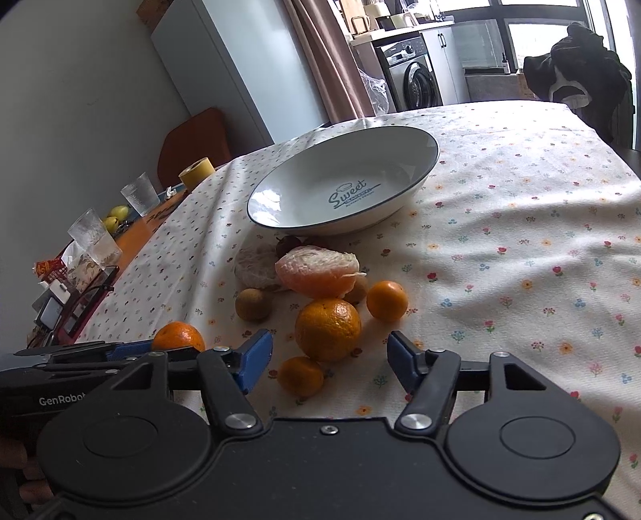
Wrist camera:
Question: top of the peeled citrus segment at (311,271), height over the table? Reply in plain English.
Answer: It reaches 1.5 inches.

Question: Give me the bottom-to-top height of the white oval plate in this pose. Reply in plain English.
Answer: It stands 1.5 inches high.

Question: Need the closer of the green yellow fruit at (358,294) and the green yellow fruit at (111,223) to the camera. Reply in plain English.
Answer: the green yellow fruit at (358,294)

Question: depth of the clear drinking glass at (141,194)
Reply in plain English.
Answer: Depth: 26.4 inches.

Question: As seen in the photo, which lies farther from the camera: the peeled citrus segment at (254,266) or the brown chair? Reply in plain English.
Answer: The brown chair sits farther back.

